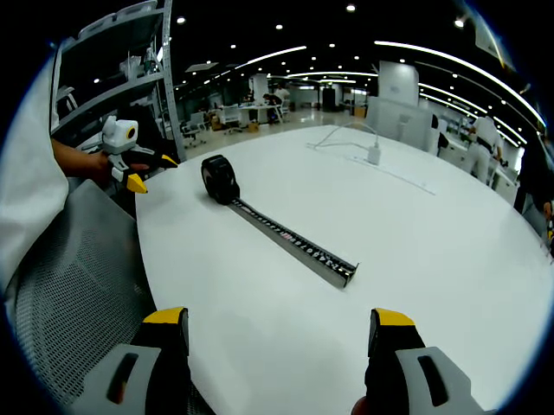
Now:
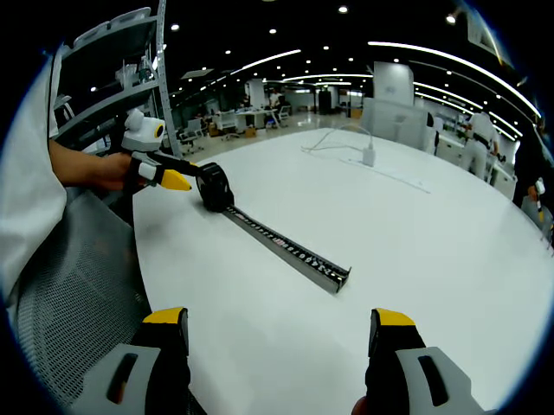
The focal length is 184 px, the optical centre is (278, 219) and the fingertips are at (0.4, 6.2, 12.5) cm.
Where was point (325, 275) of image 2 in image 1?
[333, 270]
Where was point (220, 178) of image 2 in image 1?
[227, 170]
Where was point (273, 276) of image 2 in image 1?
[281, 270]
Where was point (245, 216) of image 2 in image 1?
[251, 209]
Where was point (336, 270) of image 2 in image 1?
[343, 266]
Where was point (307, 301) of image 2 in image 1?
[314, 296]
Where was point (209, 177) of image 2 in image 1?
[215, 169]
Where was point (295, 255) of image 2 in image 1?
[303, 249]
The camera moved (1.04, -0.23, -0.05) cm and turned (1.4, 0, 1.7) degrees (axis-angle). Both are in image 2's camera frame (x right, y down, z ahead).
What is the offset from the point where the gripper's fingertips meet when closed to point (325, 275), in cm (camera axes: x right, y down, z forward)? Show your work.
In image 1: (333, 270)
Lens distortion: small
Without the rotation = (333, 270) rotated by (-1.4, 0, -1.7) degrees = (335, 273)
Parallax in x = 335 - 325 = 10 px
Pixels from centre = 335 - 278 = 57 px
Depth = (focal length * move right - pixels from centre * move ahead) / parallax = (184 * 1.04 - 57 * (-0.05)) / 10 = (191.36 - (-2.85)) / 10 = 194.21 / 10 = 19.4 cm
Right of the camera ≈ 5.2 cm
Down from the camera ≈ 6.2 cm
From the fingertips = (right, down, depth) - fingertips = (5.2, 6.2, 19.4) - (0.4, 6.2, 12.5) = (4.8, 0.0, 6.9) cm
Between the fingers? no
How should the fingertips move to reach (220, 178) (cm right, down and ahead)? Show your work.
In image 1: (227, 170)
Lens distortion: small
Without the rotation = (227, 170) rotated by (-1.4, 0, -1.7) degrees = (226, 176)
Parallax in x = 226 - 220 = 6 px, too small to triangulate
Estimated depth ≈ 31.5 cm
Right of the camera ≈ -10.6 cm
Down from the camera ≈ -7.5 cm
From the fingertips = (right, down, depth) - fingertips = (-10.6, -7.5, 31.5) - (0.4, 6.2, 12.5) = (-11.0, -13.7, 19.0) cm
Between the fingers? no
